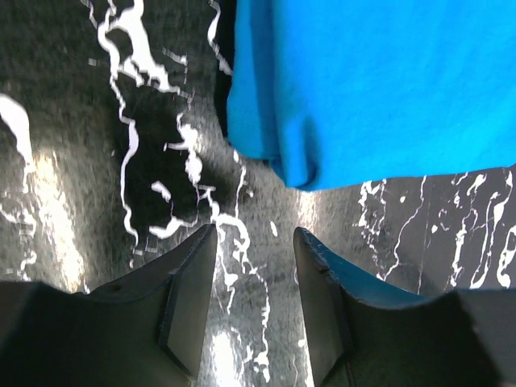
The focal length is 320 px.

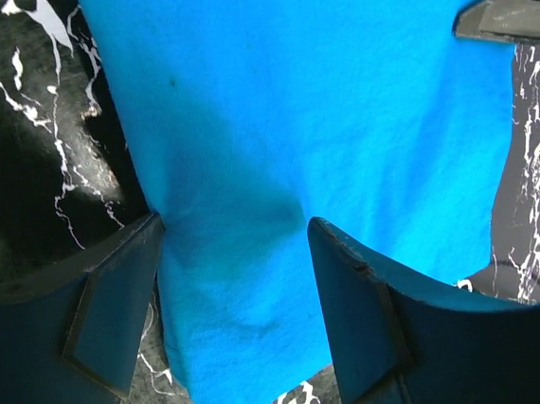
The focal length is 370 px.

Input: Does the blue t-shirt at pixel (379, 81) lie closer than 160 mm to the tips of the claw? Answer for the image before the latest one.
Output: yes
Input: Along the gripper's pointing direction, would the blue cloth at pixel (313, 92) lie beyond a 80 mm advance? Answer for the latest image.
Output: no
